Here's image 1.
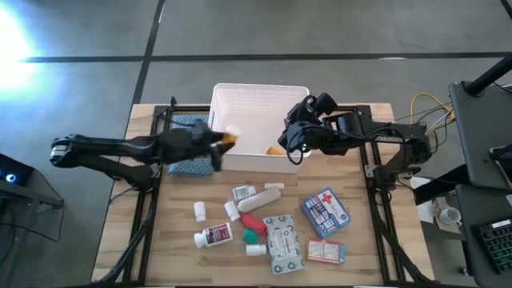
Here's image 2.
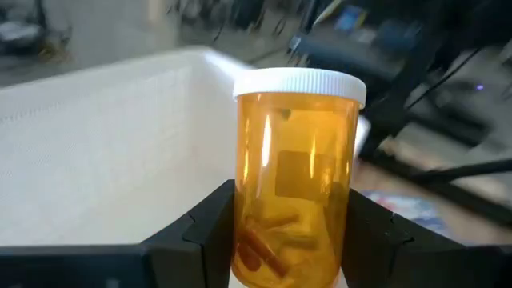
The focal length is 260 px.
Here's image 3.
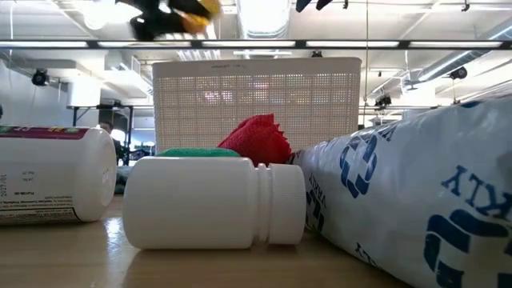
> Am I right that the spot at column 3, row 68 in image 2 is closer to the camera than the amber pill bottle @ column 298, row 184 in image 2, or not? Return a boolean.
False
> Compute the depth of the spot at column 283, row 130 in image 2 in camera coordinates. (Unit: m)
Looks like 0.07 m.
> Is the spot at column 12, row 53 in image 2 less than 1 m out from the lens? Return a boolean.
False
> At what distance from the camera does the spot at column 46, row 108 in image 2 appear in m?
0.27 m from the camera.
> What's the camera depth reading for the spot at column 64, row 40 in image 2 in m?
Roughly 2.77 m from the viewpoint.
